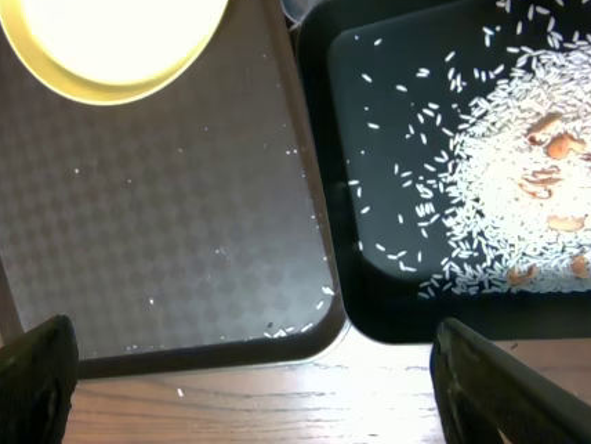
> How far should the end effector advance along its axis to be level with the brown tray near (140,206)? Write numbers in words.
Nine inches.
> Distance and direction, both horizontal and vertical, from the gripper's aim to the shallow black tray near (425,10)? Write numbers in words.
Right by four inches, up by two inches.
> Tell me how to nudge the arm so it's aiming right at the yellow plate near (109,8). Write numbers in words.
Left by four inches, up by two inches.
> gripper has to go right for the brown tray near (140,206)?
No.
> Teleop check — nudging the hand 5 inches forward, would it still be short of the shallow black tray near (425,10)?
Yes.
